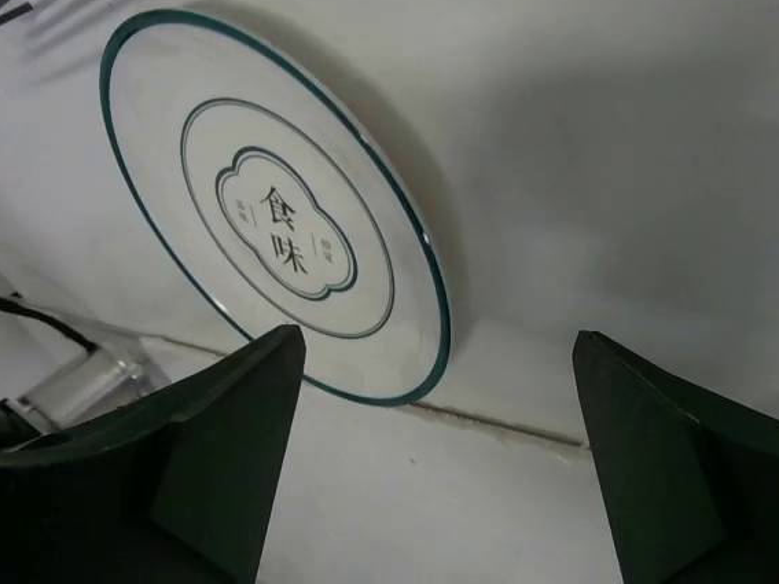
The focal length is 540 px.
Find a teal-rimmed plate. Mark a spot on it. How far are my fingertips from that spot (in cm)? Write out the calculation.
Where the fingertips would meet: pixel (435, 339), depth ≈ 14.9 cm
Teal-rimmed plate: pixel (275, 202), depth ≈ 23.0 cm
Ahead = object depth - fingertip depth = 23.0 - 14.9 = 8.1 cm
Right of the fingertips ≈ -7.0 cm
Down from the fingertips ≈ -4.6 cm
Total distance = sqrt(ahead^2 + right^2 + down^2) = sqrt(8.1^2 + (-7.0)^2 + (-4.6)^2) = 11.7 cm
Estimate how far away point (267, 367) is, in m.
0.116
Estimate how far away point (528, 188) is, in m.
0.153
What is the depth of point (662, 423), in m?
0.089
